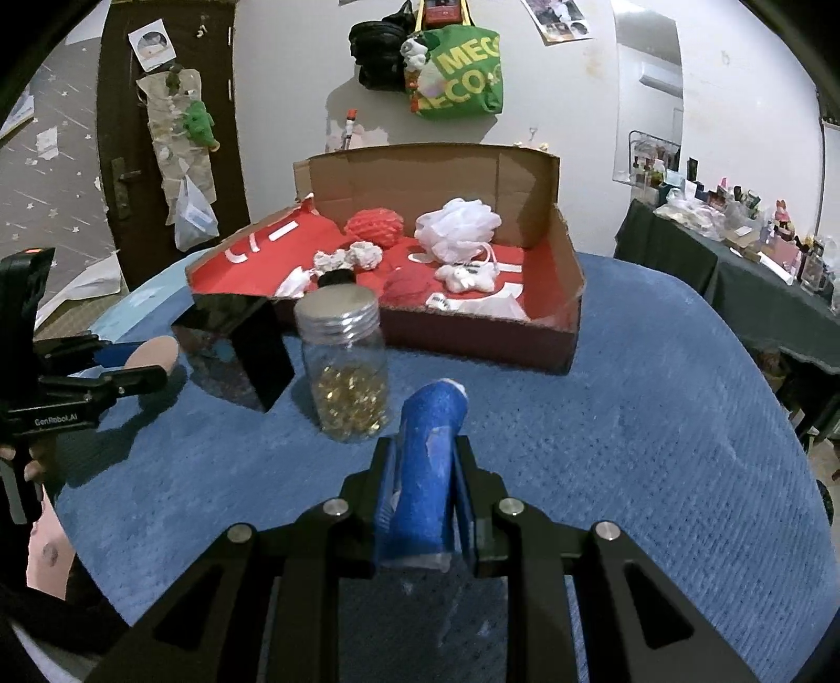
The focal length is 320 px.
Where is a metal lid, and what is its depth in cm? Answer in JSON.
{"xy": [337, 308], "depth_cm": 13.8}
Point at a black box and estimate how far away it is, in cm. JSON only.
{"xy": [236, 352], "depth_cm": 16.0}
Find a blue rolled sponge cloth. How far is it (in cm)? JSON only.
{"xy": [424, 473], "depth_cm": 10.0}
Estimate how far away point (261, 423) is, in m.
0.18
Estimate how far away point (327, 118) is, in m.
1.05
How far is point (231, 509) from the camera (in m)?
0.14
